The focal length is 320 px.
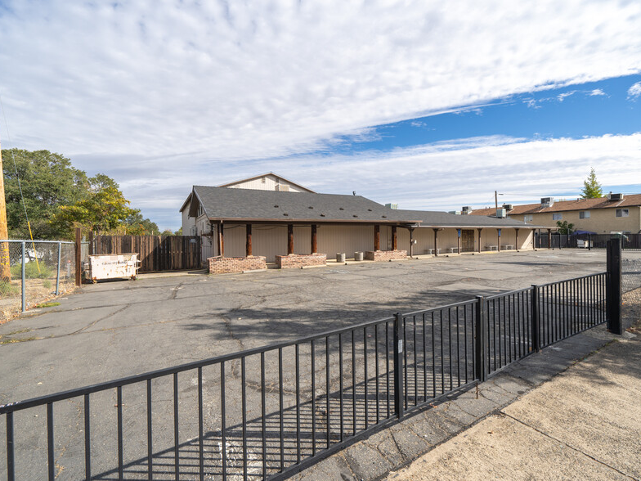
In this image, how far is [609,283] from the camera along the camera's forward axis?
5817 millimetres

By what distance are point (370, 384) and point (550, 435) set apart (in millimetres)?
1864

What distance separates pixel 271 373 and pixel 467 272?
1393cm

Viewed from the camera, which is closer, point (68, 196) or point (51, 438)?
point (51, 438)

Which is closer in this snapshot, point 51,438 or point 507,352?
point 51,438

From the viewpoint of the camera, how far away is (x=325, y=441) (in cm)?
302

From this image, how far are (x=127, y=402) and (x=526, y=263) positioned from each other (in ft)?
74.2

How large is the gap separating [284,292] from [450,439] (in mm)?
8435

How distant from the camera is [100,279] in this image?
14954 millimetres

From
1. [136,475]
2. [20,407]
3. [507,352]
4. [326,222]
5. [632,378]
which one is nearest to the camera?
[20,407]

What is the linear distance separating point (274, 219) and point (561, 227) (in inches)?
1763

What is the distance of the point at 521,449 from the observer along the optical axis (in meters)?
2.82

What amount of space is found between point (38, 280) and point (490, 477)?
707 inches

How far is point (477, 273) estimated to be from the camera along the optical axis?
50.9ft

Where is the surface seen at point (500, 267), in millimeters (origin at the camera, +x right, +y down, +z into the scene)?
(10487, 1551, 18372)

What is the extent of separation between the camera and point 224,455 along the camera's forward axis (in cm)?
222

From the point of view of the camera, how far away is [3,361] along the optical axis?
522 centimetres

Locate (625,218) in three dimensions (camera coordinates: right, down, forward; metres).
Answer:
(38.87, -2.75, 40.12)

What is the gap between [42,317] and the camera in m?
8.02

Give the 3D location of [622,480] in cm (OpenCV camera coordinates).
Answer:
(234, 186, 244)

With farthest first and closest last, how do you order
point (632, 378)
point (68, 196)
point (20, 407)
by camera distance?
point (68, 196) > point (632, 378) > point (20, 407)

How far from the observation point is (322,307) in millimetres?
8554

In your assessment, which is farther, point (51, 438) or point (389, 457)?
point (389, 457)
